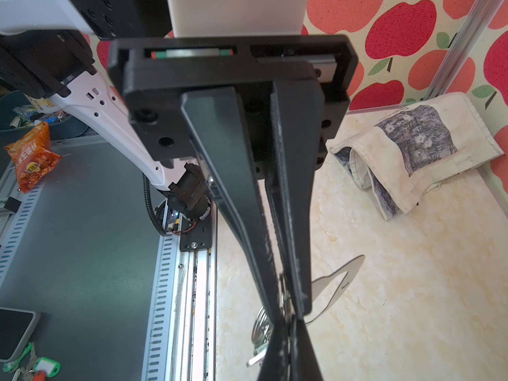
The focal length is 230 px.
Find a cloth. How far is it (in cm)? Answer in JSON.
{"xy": [430, 139], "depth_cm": 57.8}
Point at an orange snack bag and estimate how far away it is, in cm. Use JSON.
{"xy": [36, 160], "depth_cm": 60.3}
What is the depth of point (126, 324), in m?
0.47
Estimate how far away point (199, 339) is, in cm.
45.3
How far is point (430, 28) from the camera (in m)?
0.61
